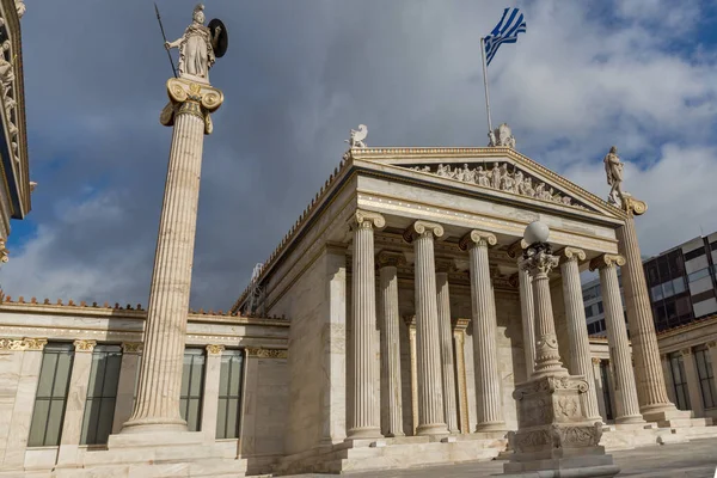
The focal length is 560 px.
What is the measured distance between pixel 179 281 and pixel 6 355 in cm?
1237

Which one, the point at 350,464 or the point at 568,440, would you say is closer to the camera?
the point at 568,440

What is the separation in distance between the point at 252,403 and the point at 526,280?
16.8m

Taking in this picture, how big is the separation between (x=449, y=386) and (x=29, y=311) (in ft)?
70.4

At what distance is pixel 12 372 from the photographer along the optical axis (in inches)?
1064

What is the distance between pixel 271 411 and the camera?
3194cm

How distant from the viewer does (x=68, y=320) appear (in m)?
28.6

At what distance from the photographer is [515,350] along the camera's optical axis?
3769 cm

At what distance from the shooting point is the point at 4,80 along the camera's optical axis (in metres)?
20.3

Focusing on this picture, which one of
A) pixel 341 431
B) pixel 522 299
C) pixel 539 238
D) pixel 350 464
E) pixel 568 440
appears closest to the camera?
pixel 568 440

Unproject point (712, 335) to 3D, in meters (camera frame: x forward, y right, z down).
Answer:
(42.25, 26.74, 7.26)

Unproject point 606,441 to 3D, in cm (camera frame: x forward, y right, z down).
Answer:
(2520, 1116, 912)

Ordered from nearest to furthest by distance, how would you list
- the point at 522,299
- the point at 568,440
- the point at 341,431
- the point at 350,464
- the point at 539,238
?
the point at 568,440 → the point at 539,238 → the point at 350,464 → the point at 341,431 → the point at 522,299

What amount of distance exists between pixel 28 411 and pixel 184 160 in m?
14.8

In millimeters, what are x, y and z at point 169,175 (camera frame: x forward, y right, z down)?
(22906, -7750, -2616)

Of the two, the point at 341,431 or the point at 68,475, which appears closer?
the point at 68,475

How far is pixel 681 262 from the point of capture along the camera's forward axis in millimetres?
73062

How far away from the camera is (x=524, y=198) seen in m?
31.9

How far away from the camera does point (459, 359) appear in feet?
117

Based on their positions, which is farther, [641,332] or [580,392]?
[641,332]

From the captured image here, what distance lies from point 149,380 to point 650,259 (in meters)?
75.3

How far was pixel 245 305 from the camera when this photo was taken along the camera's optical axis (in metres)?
46.4

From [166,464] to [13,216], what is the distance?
19347mm
